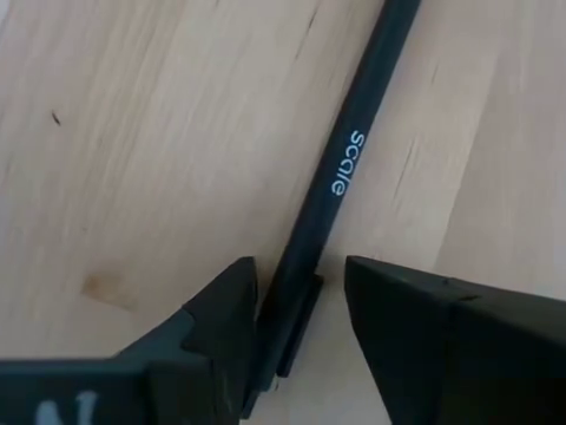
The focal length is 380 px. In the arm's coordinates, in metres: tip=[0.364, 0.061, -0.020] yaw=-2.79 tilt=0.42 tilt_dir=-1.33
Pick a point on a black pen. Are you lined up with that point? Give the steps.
Black pen: at (342, 177)
Going straight down, the gripper lands at: (309, 276)
Error right in the picture ≈ 0.006 m
Error up in the picture ≈ 0.026 m
Picture right, in the arm's axes = (cos(yaw), sin(yaw)) = (cos(-2.79), sin(-2.79)) = (-0.939, -0.344)
Picture up, in the arm's axes = (-sin(yaw), cos(yaw)) = (0.344, -0.939)
Move = error right × picture right + error up × picture up = 0.006 × (-0.939, -0.344) + 0.026 × (0.344, -0.939) = (0.003, -0.026) m
Target = tip + move = (0.364, 0.061) + (0.003, -0.026) = (0.367, 0.035) m
Length of the move = √(0.003² + (-0.026)²) = 0.026 m
Lined up (within 0.02 m)? 0.026 ≥ 0.02, so no
